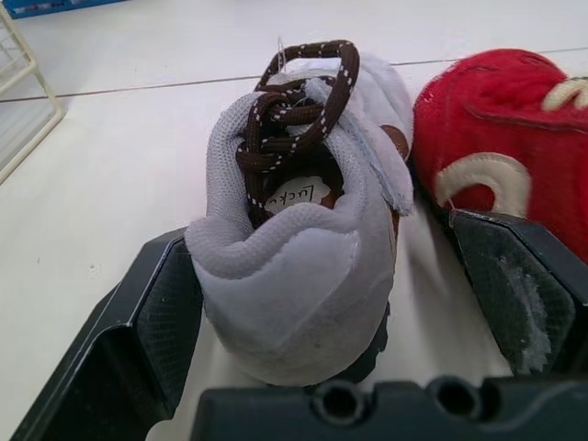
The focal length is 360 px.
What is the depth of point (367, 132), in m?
0.083
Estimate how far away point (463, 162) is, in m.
0.114
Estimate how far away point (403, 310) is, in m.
0.117
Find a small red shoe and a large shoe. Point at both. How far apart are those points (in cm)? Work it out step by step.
Small red shoe: pixel (501, 121), depth ≈ 10.4 cm
Large shoe: pixel (292, 245), depth ≈ 6.5 cm
Difference in the image plane ≈ 6.9 cm
Depth difference = 10.4 - 6.5 = 3.9 cm
Total distance = √(difference in the image plane² + depth difference²) = √(6.9² + 3.9²) = 7.9 cm
